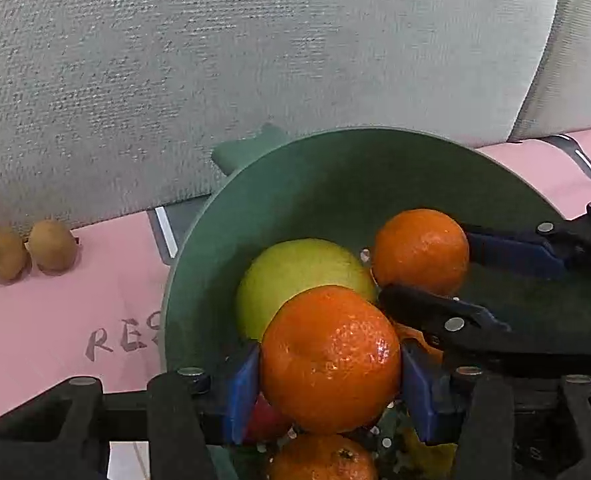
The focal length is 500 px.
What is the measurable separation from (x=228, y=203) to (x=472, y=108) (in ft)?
0.716

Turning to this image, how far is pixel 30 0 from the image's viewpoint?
0.174 m

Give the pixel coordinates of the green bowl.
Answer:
(265, 214)

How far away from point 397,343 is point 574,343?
0.179 feet

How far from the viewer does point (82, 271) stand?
242mm

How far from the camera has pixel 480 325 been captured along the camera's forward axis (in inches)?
5.93

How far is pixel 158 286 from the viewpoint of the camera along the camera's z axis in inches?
9.53

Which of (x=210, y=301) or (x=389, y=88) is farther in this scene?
(x=389, y=88)

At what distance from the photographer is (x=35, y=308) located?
0.225 meters

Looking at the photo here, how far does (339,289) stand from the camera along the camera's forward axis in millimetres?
138

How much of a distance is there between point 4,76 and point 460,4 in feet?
0.830

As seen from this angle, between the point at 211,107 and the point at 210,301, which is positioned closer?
the point at 210,301

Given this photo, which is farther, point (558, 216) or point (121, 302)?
point (121, 302)

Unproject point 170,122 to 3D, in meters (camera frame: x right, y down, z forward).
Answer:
(-0.065, -0.059, 0.243)

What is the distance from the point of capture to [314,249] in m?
0.204

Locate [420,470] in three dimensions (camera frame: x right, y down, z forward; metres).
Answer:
(0.050, 0.095, 0.183)

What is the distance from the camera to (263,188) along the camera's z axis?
0.203 metres

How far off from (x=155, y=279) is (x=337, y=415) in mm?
150
